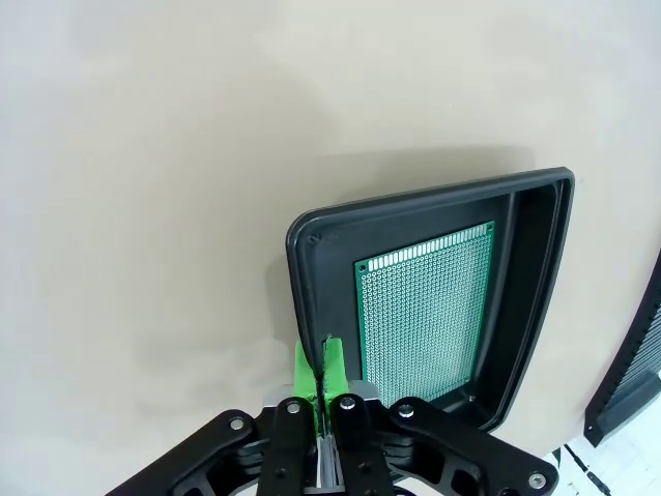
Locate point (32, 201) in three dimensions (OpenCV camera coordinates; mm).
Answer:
(-114, -18, 111)

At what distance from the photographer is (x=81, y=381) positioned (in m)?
0.15

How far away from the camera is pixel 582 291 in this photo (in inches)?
9.07

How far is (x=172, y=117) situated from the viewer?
116 millimetres

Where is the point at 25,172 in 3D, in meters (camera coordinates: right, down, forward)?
(-0.115, -0.029, 0.105)

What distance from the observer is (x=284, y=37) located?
11.5 cm

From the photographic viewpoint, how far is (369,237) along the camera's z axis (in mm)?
144

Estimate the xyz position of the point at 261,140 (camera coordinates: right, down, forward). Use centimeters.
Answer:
(-2.5, -3.9, 12.9)

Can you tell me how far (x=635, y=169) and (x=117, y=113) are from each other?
0.30 m

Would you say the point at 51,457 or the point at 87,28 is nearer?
the point at 87,28

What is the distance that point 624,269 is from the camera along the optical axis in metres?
0.24

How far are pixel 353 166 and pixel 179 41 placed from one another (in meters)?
0.08

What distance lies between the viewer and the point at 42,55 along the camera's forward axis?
9.1 centimetres

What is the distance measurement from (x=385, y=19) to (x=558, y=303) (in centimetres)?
21.3

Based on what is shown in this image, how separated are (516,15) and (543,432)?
0.40 metres

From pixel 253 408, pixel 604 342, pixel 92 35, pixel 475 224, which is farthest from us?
pixel 604 342

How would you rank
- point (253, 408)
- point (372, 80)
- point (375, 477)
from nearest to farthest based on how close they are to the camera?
1. point (375, 477)
2. point (372, 80)
3. point (253, 408)

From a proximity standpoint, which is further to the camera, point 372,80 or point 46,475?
point 46,475

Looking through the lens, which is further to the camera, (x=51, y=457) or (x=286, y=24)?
(x=51, y=457)

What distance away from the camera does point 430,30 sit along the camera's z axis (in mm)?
126

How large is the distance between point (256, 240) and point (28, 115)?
0.10 meters

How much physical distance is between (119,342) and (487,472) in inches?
5.98

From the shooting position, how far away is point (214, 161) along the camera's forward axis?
12.8 cm
